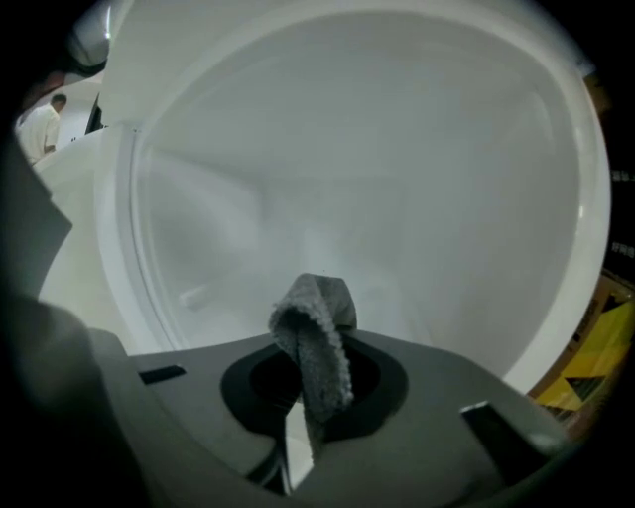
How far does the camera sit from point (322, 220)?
0.188 meters
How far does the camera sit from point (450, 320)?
0.167 meters
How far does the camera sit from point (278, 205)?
0.191 meters
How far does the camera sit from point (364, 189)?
0.170 meters
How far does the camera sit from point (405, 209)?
0.167 meters
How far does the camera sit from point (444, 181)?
0.146 meters
